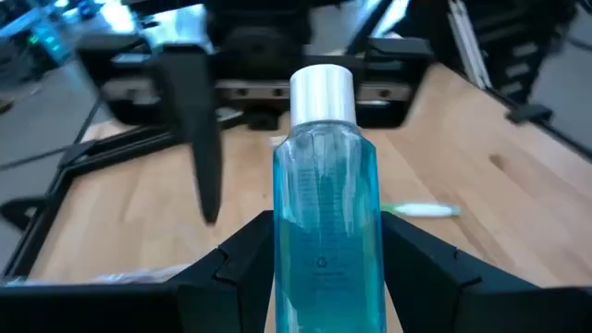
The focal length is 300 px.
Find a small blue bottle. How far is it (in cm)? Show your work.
Location: (329, 274)
Opposite edges: (273, 200), (378, 198)
Size in pixels = sqrt((378 - 273)^2 + (200 - 198)^2) = 105 px
Physical size ≈ 3.4 cm
Depth = focal length * physical size / size in pixels = 300 * 3.4 / 105 = 9.7 cm
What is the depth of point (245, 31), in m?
0.156
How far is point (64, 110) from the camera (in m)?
2.788
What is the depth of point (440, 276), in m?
0.064
